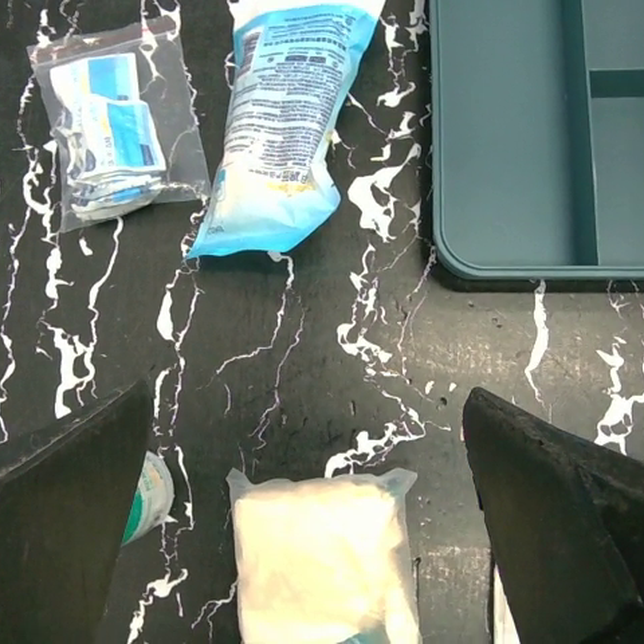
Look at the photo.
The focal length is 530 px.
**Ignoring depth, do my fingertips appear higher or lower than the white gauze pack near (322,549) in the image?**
higher

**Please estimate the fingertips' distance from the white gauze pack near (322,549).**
12.7 cm

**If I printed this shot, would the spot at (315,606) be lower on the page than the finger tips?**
yes

